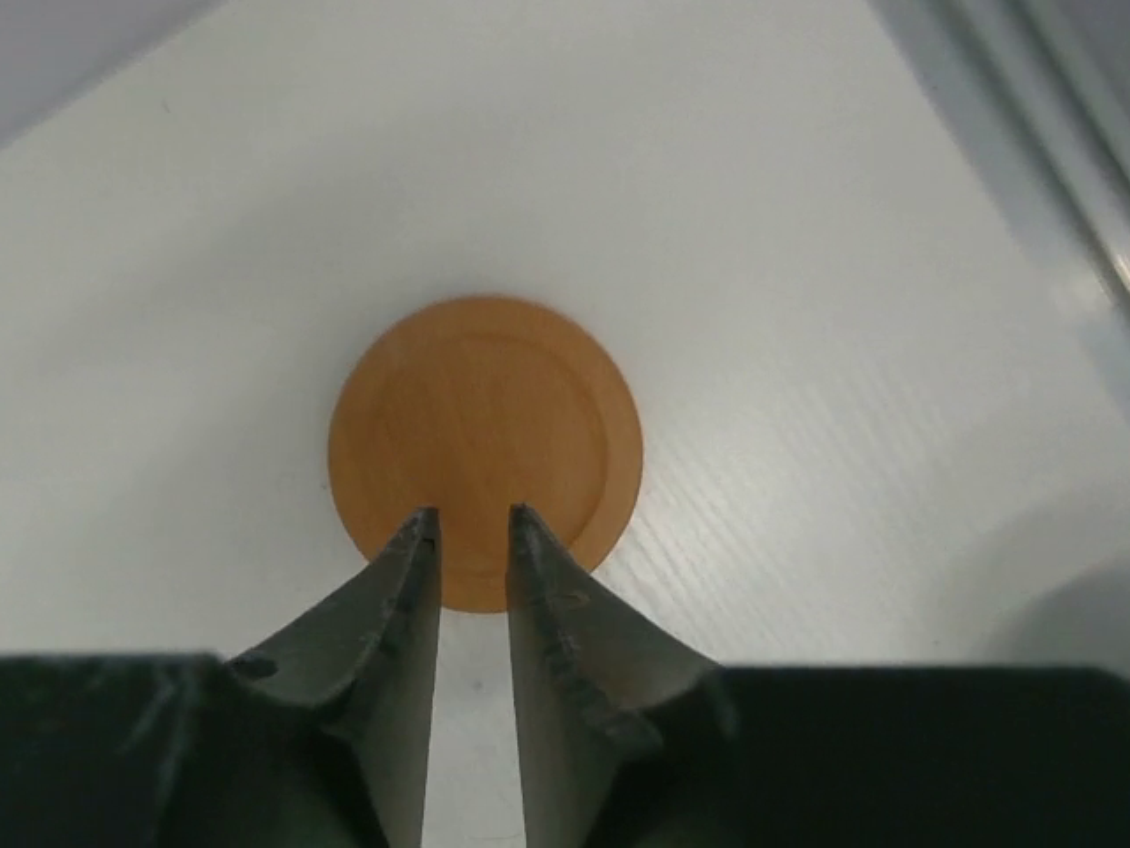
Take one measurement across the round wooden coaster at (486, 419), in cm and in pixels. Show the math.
Physical span ≈ 9.3 cm
Opposite edges: (339, 515), (626, 385)
Span in the image = √((626 − 339)² + (515 − 385)²) = 315 px
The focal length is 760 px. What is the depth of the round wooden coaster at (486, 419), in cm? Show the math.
Depth = focal length × physical span / span in the image = 760 × 9.3 / 315 = 22.4 cm
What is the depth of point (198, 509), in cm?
23.4
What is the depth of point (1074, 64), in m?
0.222
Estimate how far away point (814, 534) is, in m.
0.221
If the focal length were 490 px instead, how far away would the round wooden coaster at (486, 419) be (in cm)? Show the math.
Depth = focal length × physical span / span in the image = 490 × 9.3 / 315 = 14.5 cm
